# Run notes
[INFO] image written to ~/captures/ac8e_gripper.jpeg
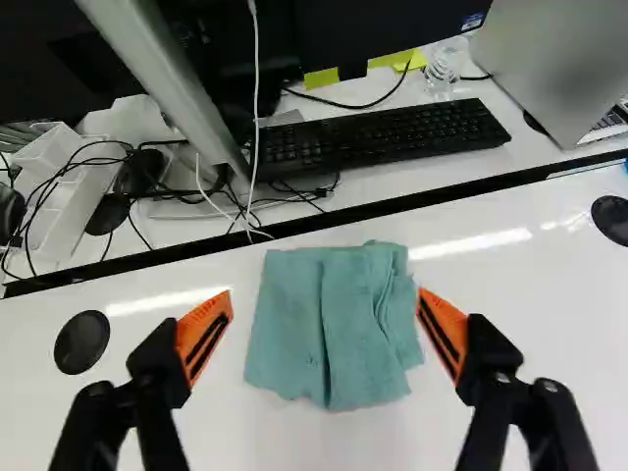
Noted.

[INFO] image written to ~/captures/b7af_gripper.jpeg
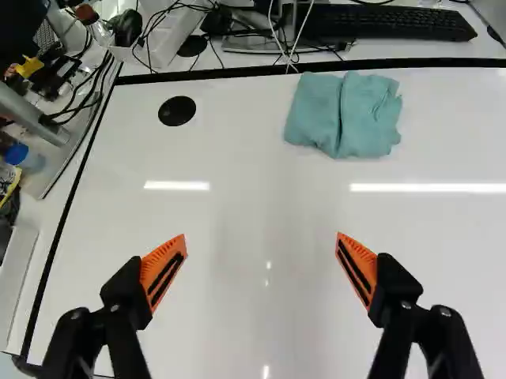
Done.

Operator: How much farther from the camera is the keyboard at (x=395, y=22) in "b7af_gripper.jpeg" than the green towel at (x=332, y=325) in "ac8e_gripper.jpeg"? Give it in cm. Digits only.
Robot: 14.8
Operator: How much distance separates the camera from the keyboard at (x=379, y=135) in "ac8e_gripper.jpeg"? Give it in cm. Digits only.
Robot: 40.0
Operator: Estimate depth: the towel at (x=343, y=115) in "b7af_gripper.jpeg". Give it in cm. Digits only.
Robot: 36.7
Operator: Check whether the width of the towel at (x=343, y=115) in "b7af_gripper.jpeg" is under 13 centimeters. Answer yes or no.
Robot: No
